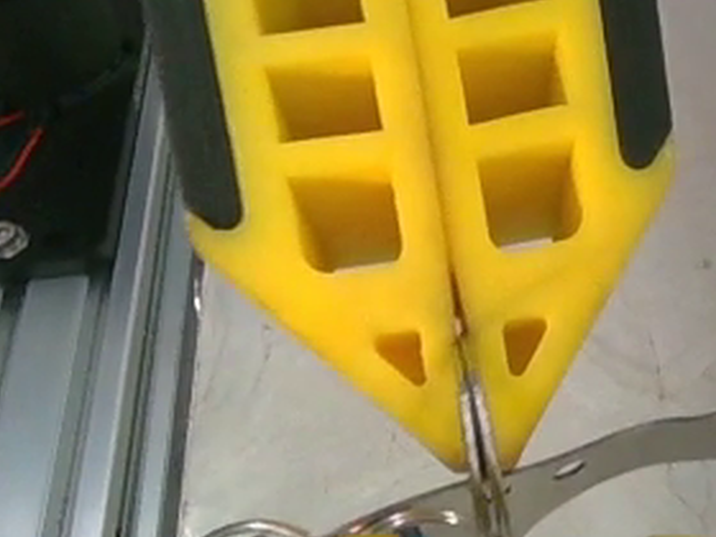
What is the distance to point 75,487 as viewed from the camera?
12.88 inches

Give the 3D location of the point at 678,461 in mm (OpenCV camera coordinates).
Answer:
(97, 59, 298)

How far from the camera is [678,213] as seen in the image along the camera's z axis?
350 mm

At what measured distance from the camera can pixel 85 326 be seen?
0.363 metres

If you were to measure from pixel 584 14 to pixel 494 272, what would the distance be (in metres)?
0.027

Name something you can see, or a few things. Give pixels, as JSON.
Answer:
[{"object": "keyring", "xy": [484, 476]}]

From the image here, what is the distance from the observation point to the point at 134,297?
36.3cm

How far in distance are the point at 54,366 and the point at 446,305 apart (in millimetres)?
275

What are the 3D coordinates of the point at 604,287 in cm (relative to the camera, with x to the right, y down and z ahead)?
(2.5, 0.2, 10.2)

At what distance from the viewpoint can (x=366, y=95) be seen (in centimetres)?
10.2

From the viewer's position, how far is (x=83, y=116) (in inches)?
15.82

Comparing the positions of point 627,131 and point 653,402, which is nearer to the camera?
point 627,131

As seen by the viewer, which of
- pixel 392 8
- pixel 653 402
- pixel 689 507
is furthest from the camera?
pixel 653 402

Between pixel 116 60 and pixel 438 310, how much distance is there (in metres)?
0.335

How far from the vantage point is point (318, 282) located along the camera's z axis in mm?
102

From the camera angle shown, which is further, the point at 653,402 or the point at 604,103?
the point at 653,402

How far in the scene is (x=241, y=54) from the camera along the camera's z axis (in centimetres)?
9.8
